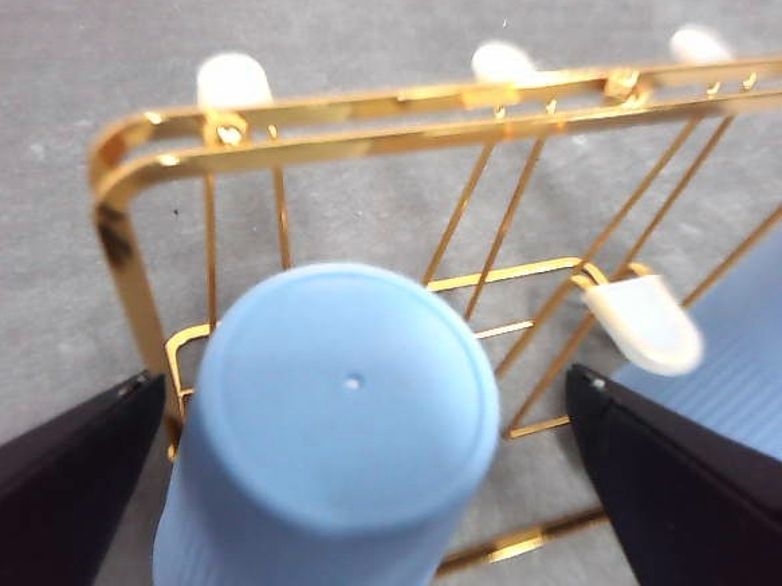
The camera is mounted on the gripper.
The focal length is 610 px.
lateral correction for the blue cup - Left by 0.5 centimeters
distance camera to the blue cup - 10.6 centimeters
